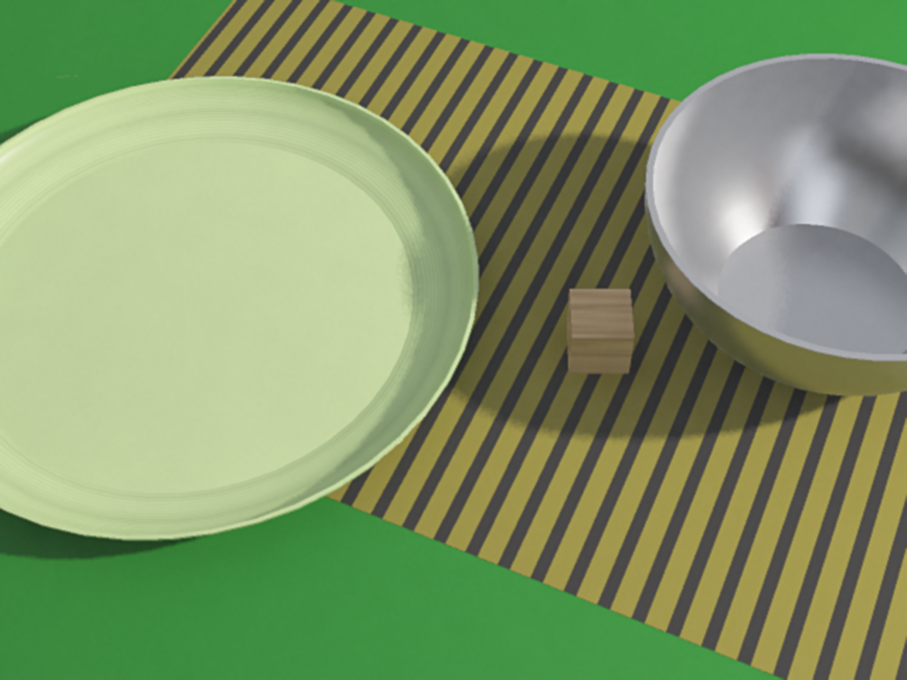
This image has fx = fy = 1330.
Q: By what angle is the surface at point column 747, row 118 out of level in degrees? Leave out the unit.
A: 71
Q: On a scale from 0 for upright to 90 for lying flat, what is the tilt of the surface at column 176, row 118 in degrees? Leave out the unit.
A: 67
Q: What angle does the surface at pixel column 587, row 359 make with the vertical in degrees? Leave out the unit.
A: 0
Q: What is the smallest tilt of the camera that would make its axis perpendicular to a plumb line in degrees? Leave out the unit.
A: 54
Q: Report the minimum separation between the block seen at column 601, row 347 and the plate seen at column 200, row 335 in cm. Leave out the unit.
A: 4.1
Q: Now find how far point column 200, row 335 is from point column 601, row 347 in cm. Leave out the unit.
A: 18.5
